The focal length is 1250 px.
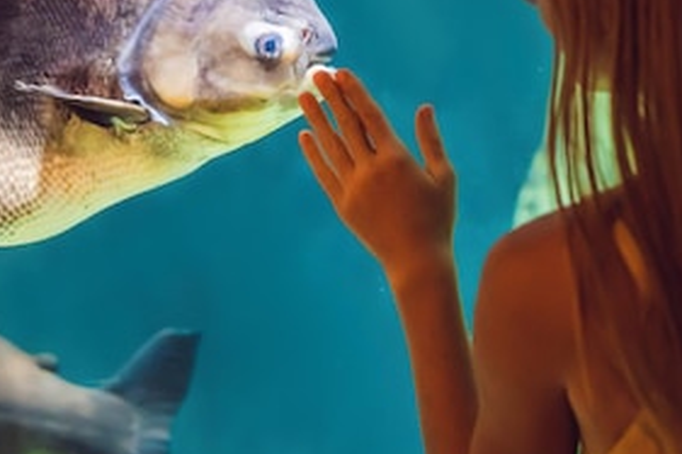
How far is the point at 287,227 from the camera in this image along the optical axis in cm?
529

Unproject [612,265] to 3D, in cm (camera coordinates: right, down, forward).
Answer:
(26, 4, 121)

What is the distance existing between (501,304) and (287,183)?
402cm

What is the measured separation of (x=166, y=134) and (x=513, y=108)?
12.5ft

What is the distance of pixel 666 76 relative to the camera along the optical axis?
1.20 metres

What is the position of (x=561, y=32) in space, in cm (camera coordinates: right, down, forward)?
(22, -19, 124)

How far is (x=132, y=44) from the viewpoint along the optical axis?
1.51 metres

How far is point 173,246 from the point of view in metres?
4.91

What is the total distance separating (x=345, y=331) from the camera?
5349 millimetres

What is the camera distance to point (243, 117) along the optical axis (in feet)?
4.95

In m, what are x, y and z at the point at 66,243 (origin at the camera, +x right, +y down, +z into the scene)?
(-0.99, 0.06, 4.46)

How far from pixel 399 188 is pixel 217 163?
3.59 meters

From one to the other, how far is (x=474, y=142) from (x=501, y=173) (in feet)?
0.60

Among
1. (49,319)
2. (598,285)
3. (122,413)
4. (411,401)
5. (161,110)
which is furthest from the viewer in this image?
(411,401)

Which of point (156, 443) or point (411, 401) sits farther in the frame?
point (411, 401)

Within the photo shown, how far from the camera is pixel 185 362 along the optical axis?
124 inches

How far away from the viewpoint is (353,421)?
17.7 ft

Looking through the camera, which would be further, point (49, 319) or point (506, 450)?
point (49, 319)

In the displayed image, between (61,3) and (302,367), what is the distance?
3857 millimetres

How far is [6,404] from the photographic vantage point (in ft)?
9.54

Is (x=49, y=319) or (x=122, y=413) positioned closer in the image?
(x=122, y=413)

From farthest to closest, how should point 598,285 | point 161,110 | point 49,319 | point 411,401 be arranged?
1. point 411,401
2. point 49,319
3. point 161,110
4. point 598,285

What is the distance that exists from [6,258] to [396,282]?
3.02 m
